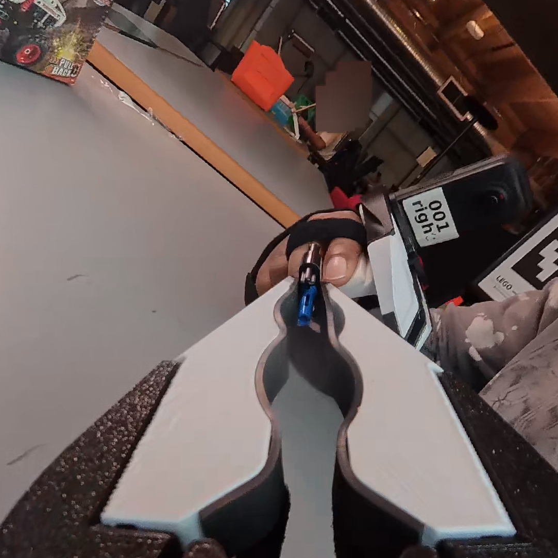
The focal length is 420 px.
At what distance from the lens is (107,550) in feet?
0.19

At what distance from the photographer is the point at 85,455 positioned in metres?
0.07

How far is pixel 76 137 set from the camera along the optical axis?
449mm

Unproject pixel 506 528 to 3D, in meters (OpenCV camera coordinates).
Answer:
(0.035, 0.038, 0.057)

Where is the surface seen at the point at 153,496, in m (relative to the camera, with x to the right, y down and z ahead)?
(-0.020, 0.036, 0.065)

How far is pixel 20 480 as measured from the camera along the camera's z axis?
0.16 meters

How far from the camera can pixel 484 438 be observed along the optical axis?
2.84 inches

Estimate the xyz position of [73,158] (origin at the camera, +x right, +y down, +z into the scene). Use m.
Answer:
(-0.181, -0.104, 0.407)

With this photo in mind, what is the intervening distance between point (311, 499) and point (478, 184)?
23.4 centimetres

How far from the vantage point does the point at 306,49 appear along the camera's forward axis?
493.7 centimetres

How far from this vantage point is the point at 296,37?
4912 millimetres

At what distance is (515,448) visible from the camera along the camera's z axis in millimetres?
70

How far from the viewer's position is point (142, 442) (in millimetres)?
76

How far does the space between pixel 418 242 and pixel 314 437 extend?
6.71 inches
